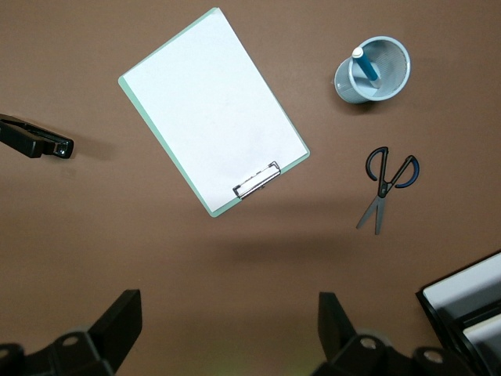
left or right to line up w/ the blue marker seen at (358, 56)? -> right
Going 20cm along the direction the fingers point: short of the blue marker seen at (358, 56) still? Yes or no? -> yes
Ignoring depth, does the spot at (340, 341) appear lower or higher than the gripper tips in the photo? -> lower
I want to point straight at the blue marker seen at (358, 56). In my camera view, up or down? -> up
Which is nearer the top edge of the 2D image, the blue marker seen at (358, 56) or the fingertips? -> the blue marker seen at (358, 56)
